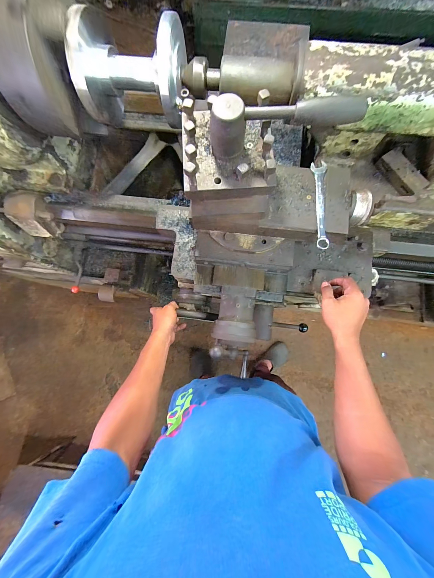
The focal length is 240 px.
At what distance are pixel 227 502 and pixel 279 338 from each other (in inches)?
50.57

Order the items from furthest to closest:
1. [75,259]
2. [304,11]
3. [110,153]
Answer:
[304,11] > [75,259] > [110,153]

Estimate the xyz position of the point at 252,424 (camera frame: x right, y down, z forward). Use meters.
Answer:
(0.057, 0.215, 0.373)

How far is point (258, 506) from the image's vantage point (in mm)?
230

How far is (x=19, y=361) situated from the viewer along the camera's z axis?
1.608 metres

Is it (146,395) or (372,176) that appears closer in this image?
(146,395)

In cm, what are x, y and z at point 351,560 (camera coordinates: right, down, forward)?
(11.0, 22.4, 19.4)

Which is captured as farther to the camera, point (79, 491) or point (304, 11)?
point (304, 11)

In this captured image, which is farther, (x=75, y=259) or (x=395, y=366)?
(x=395, y=366)

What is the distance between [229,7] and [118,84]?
1.559 meters

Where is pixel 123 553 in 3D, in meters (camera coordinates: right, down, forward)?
(-0.078, 0.222, 0.198)

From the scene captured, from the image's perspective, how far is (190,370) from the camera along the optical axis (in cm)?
147.3

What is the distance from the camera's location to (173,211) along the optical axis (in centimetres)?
60.4

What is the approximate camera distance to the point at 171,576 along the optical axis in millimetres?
177

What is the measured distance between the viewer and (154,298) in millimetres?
1458

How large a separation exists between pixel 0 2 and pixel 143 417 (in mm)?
696

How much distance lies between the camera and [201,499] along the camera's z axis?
0.766 feet

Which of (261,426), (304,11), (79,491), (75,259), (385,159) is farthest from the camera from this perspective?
(304,11)

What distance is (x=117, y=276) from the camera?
1023 millimetres

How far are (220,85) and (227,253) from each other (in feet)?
1.008

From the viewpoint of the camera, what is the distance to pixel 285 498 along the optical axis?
0.808ft

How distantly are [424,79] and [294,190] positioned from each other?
0.804 ft

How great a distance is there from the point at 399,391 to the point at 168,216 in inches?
63.81
